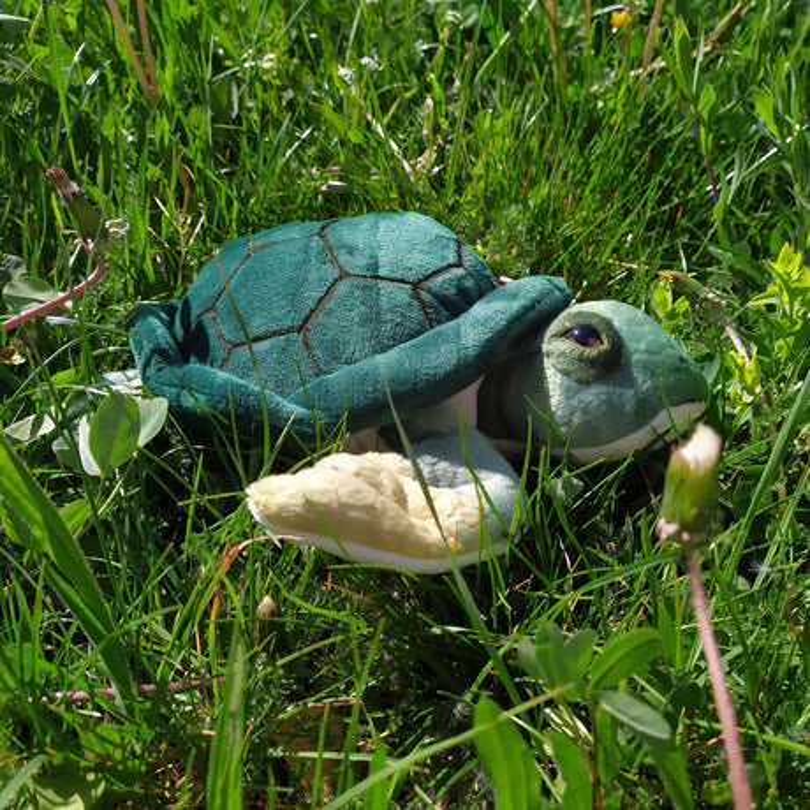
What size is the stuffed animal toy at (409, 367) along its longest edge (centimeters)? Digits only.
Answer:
20.0
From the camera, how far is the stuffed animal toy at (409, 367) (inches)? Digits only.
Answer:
19.8
